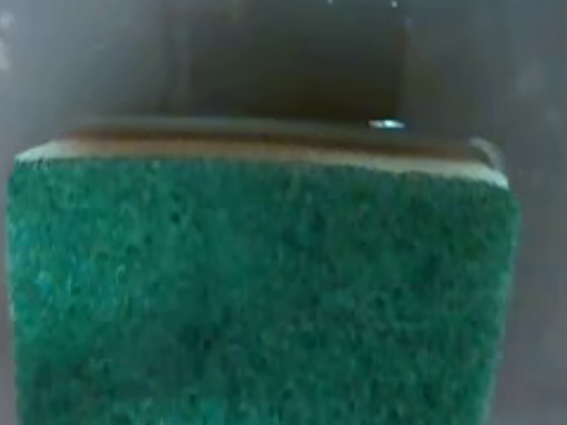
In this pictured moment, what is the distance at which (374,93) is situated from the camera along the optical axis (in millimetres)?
109

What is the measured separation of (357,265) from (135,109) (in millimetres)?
43

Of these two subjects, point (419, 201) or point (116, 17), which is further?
point (116, 17)

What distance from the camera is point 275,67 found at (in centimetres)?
10.8

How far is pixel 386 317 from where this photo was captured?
3.36 inches

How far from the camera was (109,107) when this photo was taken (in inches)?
4.26

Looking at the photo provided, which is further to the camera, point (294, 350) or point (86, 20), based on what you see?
point (86, 20)

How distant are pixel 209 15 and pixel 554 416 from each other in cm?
7.7

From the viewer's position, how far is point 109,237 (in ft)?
0.27

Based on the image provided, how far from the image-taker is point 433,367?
0.09m

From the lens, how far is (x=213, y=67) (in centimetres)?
10.8

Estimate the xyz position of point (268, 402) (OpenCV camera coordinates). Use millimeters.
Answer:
(-2, 22, 87)

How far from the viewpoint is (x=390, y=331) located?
86 millimetres

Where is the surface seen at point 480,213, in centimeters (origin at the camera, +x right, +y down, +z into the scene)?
(2.0, 0.0, 8.3)

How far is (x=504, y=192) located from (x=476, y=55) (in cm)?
3.0

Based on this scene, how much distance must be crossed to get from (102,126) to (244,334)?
40 millimetres

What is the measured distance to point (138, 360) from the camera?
8.6cm

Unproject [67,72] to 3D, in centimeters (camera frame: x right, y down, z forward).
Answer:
(-3.1, -2.0, 10.7)

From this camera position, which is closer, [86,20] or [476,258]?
[476,258]
